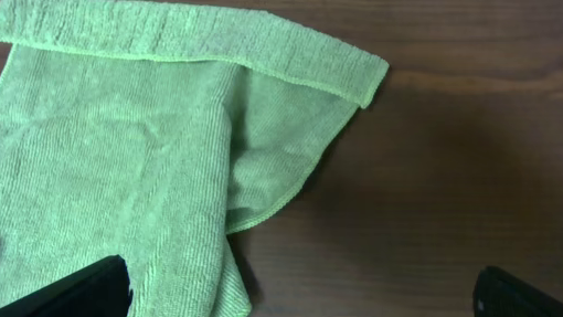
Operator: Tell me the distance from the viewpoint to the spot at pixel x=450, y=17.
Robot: 281 mm
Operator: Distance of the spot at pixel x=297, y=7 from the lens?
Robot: 294 mm
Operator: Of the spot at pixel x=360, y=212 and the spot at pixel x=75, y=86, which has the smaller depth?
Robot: The spot at pixel x=360, y=212
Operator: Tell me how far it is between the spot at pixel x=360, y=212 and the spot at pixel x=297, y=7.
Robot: 176 mm
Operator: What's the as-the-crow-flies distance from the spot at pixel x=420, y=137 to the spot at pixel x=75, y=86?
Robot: 255 mm
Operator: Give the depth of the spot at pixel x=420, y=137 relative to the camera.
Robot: 246 mm
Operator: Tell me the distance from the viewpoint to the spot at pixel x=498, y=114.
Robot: 248 mm
